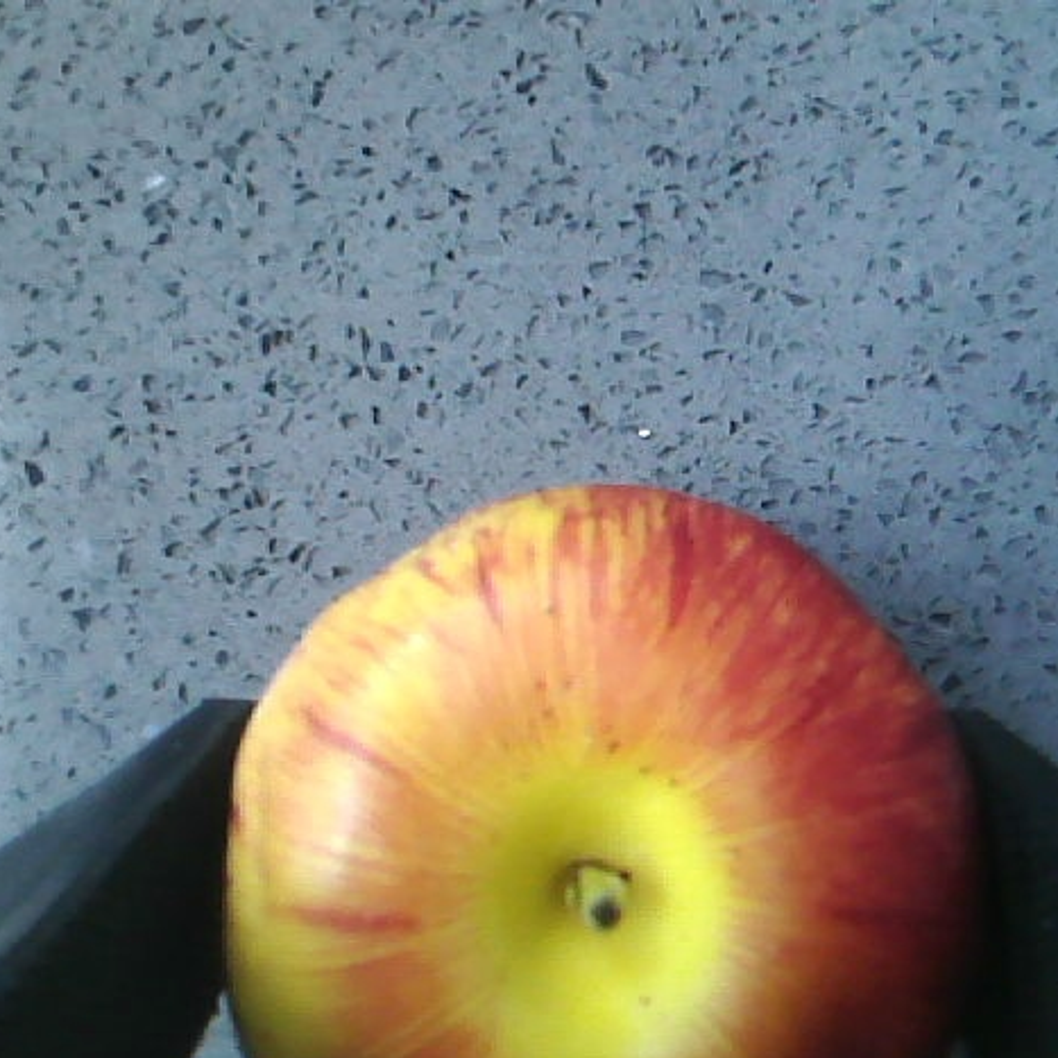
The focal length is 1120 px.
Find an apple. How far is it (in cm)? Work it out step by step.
Location: (606, 805)
Edge pixels: (234, 786), (968, 786)
Size in the image = 968 − 234 = 734 px
Real size ≈ 6.2 cm
Distance = focal length × real size ÷ size in the image = 1120 × 6.2 ÷ 734 = 9.5 cm
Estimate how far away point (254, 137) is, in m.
0.164
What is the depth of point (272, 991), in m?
0.090
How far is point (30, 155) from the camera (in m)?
0.162
